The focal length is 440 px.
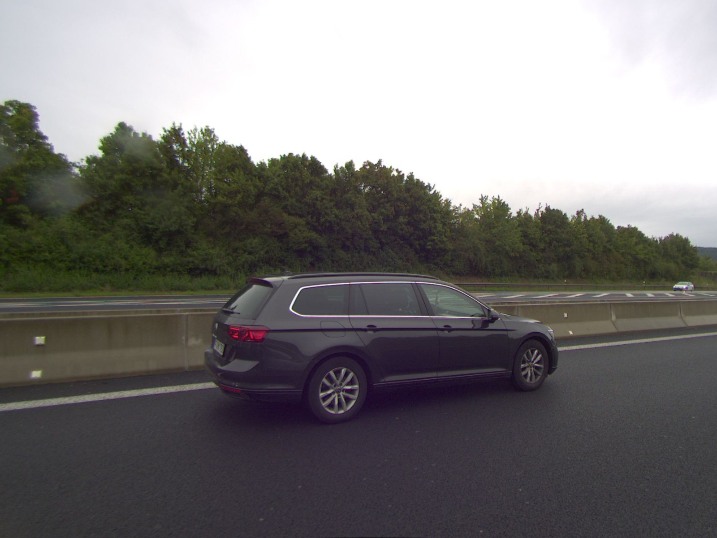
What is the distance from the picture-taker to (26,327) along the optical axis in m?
5.84

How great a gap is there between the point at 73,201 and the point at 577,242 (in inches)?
2526

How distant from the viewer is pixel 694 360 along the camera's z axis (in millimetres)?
7486

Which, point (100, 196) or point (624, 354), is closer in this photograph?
point (624, 354)

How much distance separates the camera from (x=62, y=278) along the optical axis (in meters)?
28.4

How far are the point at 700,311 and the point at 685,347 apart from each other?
6.71 meters

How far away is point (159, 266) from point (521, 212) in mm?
48543

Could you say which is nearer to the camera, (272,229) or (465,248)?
(272,229)

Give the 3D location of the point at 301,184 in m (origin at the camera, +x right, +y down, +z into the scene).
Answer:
(-5.37, -7.77, 42.49)

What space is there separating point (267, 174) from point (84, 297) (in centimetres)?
2152

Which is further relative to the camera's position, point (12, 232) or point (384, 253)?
point (384, 253)

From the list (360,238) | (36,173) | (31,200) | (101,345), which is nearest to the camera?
(101,345)

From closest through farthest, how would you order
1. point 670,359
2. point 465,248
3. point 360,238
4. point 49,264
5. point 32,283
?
point 670,359
point 32,283
point 49,264
point 360,238
point 465,248

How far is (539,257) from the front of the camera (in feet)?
199

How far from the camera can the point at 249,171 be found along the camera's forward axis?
130 ft

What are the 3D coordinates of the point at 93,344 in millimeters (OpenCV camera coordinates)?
(-3623, 993, 6167)

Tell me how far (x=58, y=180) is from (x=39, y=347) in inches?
1247

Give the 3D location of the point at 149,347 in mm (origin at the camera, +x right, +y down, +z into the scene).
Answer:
(-2999, 1082, 6457)

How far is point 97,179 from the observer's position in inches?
1311

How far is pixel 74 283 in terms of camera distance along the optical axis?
28.6m

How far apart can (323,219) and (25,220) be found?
72.2 ft

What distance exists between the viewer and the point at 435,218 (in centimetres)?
4923

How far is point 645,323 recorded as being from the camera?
481 inches
